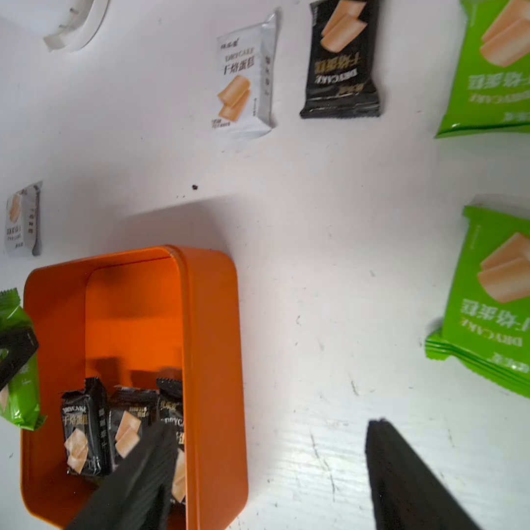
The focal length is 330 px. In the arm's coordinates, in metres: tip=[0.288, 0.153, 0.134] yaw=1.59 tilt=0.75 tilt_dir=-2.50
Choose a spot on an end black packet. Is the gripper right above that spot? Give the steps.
End black packet: at (340, 86)
Spot straight below the gripper: (365, 362)
Error right in the image ≈ -0.006 m
Error up in the image ≈ 0.160 m
Image right, in the arm's axes = (cos(yaw), sin(yaw)) = (cos(1.59), sin(1.59)) = (-0.019, 1.000)
Image up, in the arm's axes = (-sin(yaw), cos(yaw)) = (-1.000, -0.019)
Move = error right × image right + error up × image up = -0.006 × (-0.019, 1.000) + 0.160 × (-1.000, -0.019) = (-0.160, -0.009) m
Goal = tip + move = (0.288, 0.153) + (-0.160, -0.009) = (0.128, 0.144) m
Distance to move = √((-0.160)² + (-0.009)²) = 0.160 m
Lined up (within 0.02 m)? 0.160 ≥ 0.02, so no
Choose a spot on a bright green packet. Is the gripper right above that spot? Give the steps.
Bright green packet: at (501, 88)
Spot straight below the gripper: (365, 362)
Error right in the image ≈ 0.077 m
Error up in the image ≈ 0.137 m
Image right, in the arm's axes = (cos(yaw), sin(yaw)) = (cos(1.59), sin(1.59)) = (-0.019, 1.000)
Image up, in the arm's axes = (-sin(yaw), cos(yaw)) = (-1.000, -0.019)
Move = error right × image right + error up × image up = 0.077 × (-0.019, 1.000) + 0.137 × (-1.000, -0.019) = (-0.138, 0.074) m
Goal = tip + move = (0.288, 0.153) + (-0.138, 0.074) = (0.150, 0.227) m
Distance to move = √((-0.138)² + 0.074²) = 0.157 m
Lined up (within 0.02 m)? 0.157 ≥ 0.02, so no
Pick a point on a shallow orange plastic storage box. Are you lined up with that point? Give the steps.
Shallow orange plastic storage box: at (134, 316)
Spot straight below the gripper: (365, 362)
Error right in the image ≈ -0.205 m
Error up in the image ≈ 0.019 m
Image right, in the arm's axes = (cos(yaw), sin(yaw)) = (cos(1.59), sin(1.59)) = (-0.019, 1.000)
Image up, in the arm's axes = (-sin(yaw), cos(yaw)) = (-1.000, -0.019)
Move = error right × image right + error up × image up = -0.205 × (-0.019, 1.000) + 0.019 × (-1.000, -0.019) = (-0.015, -0.205) m
Goal = tip + move = (0.288, 0.153) + (-0.015, -0.205) = (0.273, -0.052) m
Distance to move = √((-0.015)² + (-0.205)²) = 0.206 m
Lined up (within 0.02 m)? 0.206 ≥ 0.02, so no
